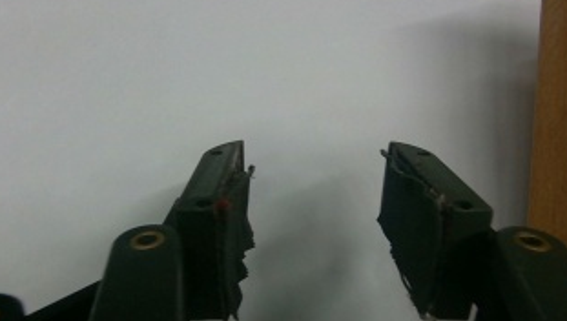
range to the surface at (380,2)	19.0 centimeters
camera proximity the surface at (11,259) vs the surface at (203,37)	the surface at (11,259)
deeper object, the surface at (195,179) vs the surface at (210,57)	the surface at (210,57)
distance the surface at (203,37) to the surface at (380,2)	8.6 centimeters
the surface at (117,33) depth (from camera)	17.1 centimeters
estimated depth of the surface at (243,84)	16.3 centimeters
